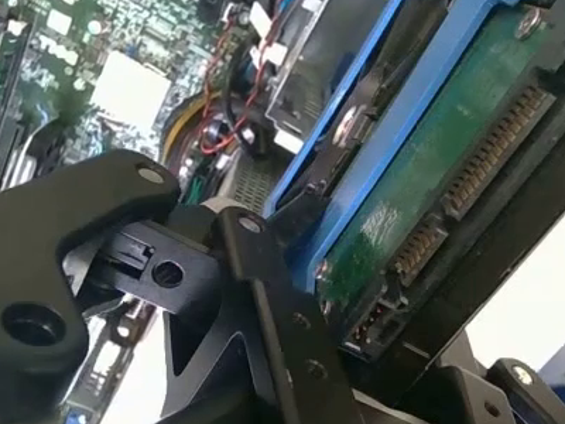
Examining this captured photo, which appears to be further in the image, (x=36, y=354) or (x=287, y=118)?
(x=287, y=118)

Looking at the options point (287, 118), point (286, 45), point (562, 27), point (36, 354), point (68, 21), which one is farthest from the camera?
point (68, 21)

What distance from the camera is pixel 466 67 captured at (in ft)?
0.36

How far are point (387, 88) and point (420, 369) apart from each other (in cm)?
7.4

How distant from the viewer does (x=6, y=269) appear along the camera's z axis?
0.246 feet

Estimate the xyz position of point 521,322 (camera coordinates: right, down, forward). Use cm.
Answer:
(23.5, 10.8, 52.6)

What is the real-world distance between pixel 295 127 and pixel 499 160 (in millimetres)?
206

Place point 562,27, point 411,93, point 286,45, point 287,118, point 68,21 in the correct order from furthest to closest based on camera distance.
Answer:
point 68,21 → point 286,45 → point 287,118 → point 411,93 → point 562,27

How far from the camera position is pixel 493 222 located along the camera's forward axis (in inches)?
3.84

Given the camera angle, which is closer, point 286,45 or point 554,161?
point 554,161

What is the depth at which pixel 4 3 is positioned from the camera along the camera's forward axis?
40.3cm

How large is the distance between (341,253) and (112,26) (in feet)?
1.11

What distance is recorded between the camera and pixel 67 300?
0.245 ft

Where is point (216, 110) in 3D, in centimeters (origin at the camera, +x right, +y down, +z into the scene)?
(-4.1, -6.4, 36.8)

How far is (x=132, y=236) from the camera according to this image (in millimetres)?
102

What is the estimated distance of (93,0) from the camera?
401 mm

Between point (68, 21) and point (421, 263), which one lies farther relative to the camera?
point (68, 21)

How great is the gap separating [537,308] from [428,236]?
47.9 centimetres

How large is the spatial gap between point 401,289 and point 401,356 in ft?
0.05

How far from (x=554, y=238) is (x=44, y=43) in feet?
1.45

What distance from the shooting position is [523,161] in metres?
0.09

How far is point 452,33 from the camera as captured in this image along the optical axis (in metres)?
0.12

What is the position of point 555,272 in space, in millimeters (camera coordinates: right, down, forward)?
(255, 56, 501)
